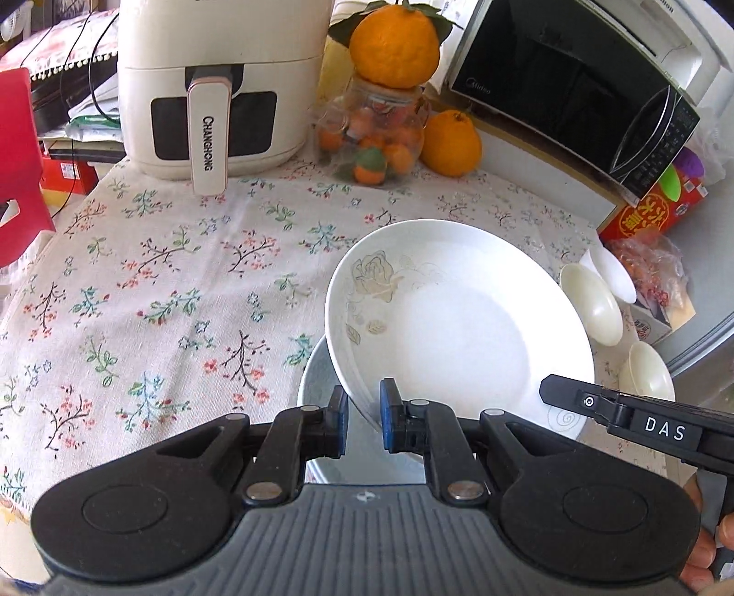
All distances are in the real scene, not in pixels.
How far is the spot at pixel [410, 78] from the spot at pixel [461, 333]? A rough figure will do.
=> 262 mm
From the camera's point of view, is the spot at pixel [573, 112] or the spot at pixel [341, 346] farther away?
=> the spot at pixel [573, 112]
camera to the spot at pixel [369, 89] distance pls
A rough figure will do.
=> 307 mm
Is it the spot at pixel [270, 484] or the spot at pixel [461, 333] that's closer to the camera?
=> the spot at pixel [270, 484]
